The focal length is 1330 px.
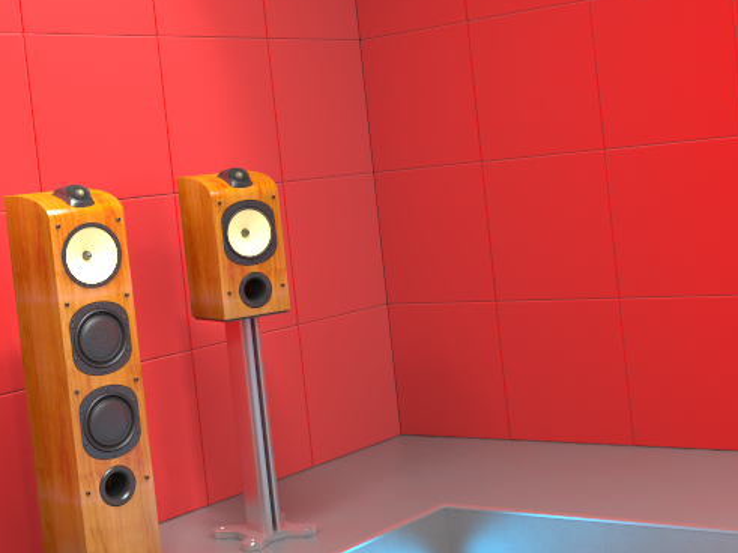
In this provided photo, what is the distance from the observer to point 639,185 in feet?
14.2

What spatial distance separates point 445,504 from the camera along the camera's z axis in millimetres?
3992

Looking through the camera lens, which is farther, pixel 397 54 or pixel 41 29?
pixel 397 54

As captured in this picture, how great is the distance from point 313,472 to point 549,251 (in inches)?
43.7

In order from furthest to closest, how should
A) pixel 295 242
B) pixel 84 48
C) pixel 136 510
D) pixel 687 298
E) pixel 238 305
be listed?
pixel 295 242, pixel 687 298, pixel 84 48, pixel 238 305, pixel 136 510

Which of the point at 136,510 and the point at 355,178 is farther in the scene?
the point at 355,178

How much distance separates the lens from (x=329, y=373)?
4.80m

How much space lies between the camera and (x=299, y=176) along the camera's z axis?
471 cm

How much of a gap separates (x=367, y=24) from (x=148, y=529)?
2245 mm

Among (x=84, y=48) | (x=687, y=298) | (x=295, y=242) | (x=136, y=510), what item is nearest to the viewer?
(x=136, y=510)

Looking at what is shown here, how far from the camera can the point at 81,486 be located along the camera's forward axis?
3.33m

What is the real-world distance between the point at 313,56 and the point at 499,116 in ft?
2.34

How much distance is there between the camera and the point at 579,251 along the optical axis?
4494 millimetres

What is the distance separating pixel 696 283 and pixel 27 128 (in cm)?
211

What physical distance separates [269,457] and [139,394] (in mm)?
541

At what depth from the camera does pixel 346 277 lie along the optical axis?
488cm

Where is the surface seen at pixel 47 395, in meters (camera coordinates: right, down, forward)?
(-0.80, 0.29, 3.39)

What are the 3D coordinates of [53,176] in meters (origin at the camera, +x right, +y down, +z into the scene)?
(-0.91, -0.29, 3.91)

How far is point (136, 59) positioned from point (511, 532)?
6.00 ft

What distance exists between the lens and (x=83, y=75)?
400cm

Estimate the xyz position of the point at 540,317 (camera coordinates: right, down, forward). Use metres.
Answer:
(0.60, 0.14, 4.63)

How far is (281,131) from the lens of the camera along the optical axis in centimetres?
464

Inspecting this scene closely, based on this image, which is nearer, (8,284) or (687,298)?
(8,284)
